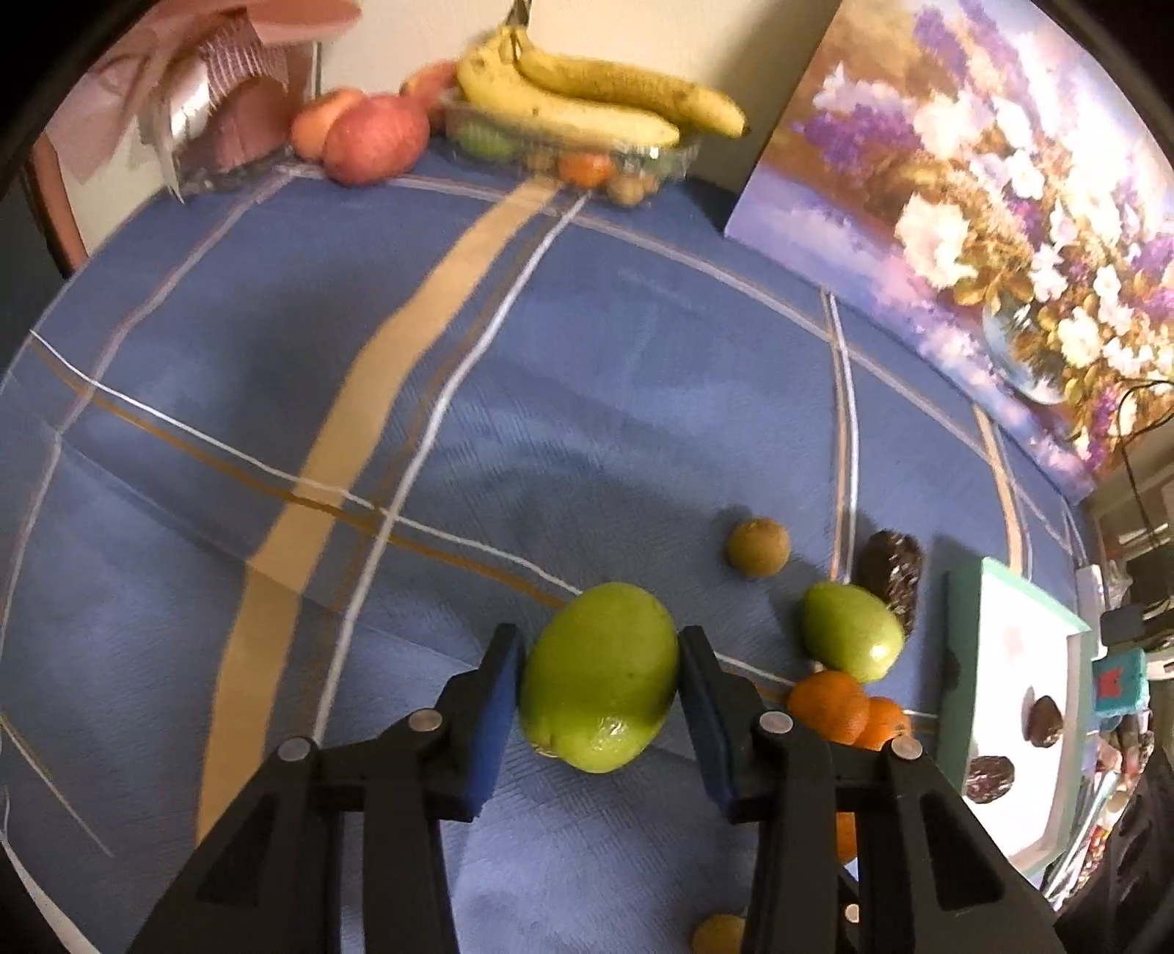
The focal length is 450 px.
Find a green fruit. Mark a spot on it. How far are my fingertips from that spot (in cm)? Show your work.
Where the fingertips would meet: pixel (593, 633), depth ≈ 13.1 cm
Green fruit: pixel (601, 675), depth ≈ 9.7 cm
Ahead = object depth - fingertip depth = 9.7 - 13.1 = -3.4 cm
Right of the fingertips ≈ 0.2 cm
Down from the fingertips ≈ 0.1 cm
Distance = √(ahead² + right² + down²) = √((-3.4)² + 0.2² + 0.1²) = 3.4 cm
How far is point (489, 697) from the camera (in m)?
0.082
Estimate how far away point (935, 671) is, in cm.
19.1
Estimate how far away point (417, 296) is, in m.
0.188
